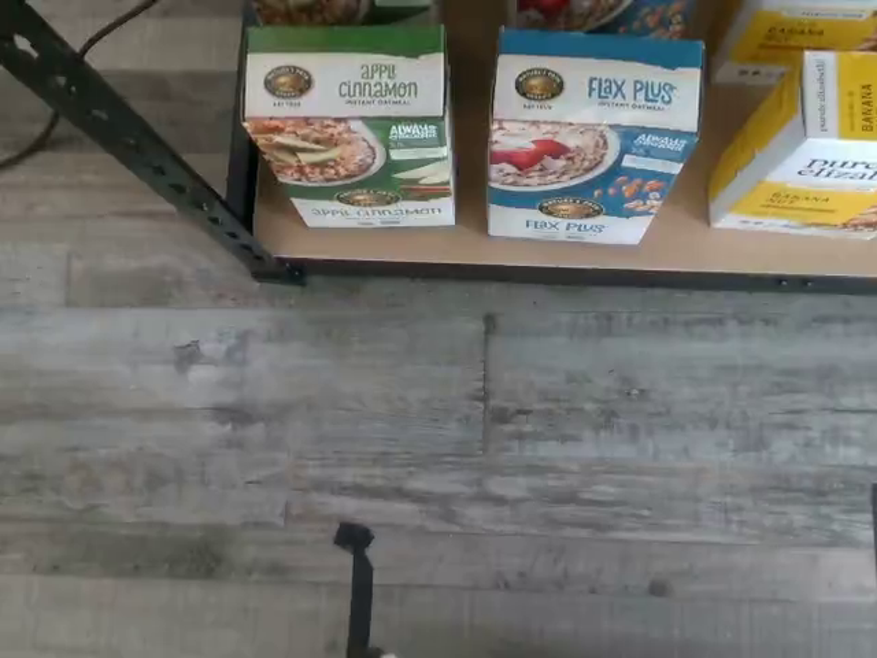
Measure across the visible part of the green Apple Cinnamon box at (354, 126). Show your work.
Actual size ≈ 12.4 cm
Edges: (245, 126), (448, 126)
Size in pixels = 448 − 245 = 203 px
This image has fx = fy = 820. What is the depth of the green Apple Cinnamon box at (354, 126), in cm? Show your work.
Distance from the camera = focal length × actual size / size in pixels = 820 × 12.4 / 203 = 50.1 cm
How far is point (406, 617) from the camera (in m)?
0.734
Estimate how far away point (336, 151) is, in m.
0.538
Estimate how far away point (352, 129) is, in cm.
50.7
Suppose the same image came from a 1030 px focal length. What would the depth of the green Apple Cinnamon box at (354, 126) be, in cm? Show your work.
Distance from the camera = focal length × actual size / size in pixels = 1030 × 12.4 / 203 = 62.9 cm
